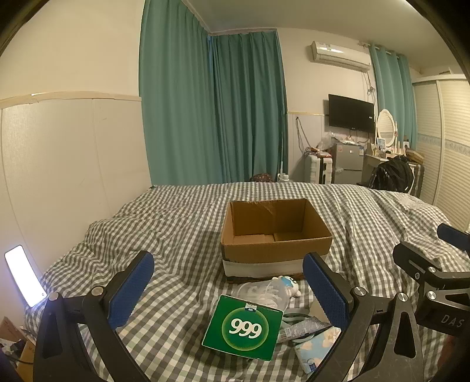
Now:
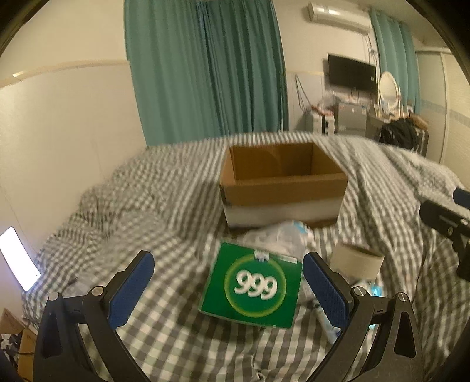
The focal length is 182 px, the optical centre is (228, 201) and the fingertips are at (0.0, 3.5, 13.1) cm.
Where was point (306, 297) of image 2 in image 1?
[286, 337]
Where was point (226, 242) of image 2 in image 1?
[224, 295]
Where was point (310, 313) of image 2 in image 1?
[290, 350]
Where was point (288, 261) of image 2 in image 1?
[271, 312]
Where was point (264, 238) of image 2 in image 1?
[255, 290]
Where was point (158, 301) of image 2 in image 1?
[169, 335]
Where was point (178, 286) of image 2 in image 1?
[184, 324]
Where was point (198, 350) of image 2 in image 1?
[200, 373]
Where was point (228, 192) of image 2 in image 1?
[227, 249]
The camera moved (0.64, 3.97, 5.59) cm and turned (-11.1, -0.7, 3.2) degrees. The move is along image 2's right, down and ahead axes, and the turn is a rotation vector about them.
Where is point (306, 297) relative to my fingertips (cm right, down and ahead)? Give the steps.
In image 1: (286, 337)
Lens distortion: too large to triangulate
Depth by eye ≈ 19.5 cm
Right of the camera ≈ 10.1 cm
Down from the camera ≈ 12.4 cm
From the fingertips = (right, down, depth) - fingertips = (10.1, 12.4, 19.5) - (0.0, 3.5, 13.1) = (10.1, 8.9, 6.4) cm
Between the fingers? no
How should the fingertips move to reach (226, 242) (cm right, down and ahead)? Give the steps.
In image 1: (224, 295)
Lens distortion: too large to triangulate
Depth by eye ≈ 17.9 cm
Right of the camera ≈ -0.1 cm
Down from the camera ≈ 4.2 cm
From the fingertips = (right, down, depth) - fingertips = (-0.1, 4.2, 17.9) - (0.0, 3.5, 13.1) = (-0.1, 0.7, 4.8) cm
Between the fingers? no
